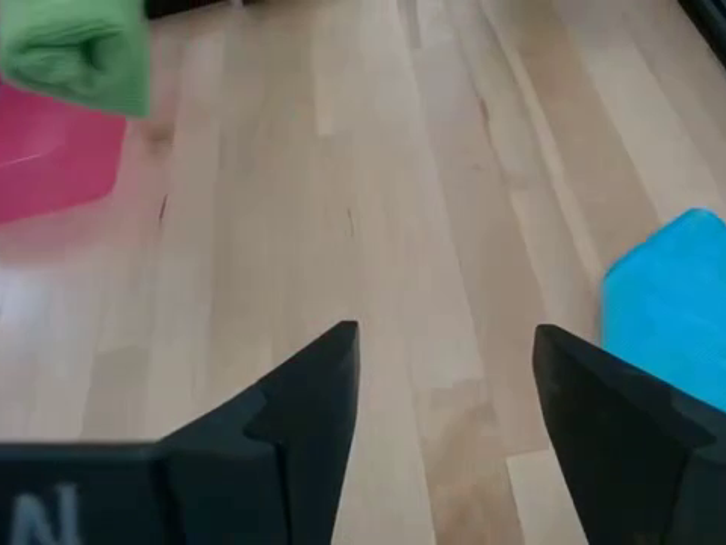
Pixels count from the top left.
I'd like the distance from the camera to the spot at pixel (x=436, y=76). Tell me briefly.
Around 0.449 meters.
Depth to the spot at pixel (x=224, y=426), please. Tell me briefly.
Depth: 0.064 meters.
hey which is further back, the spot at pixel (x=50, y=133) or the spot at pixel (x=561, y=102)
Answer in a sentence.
It's the spot at pixel (x=50, y=133).
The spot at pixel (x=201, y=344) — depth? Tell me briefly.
Roughly 0.377 meters from the viewpoint.
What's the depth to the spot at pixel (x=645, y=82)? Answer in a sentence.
Its depth is about 0.392 meters.
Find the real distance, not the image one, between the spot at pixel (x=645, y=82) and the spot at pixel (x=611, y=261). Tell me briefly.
Around 0.175 meters.
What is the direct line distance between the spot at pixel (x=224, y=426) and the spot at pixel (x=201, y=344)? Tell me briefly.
Approximately 0.331 meters.
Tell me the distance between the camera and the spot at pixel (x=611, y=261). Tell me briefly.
Roughly 0.329 meters from the viewpoint.
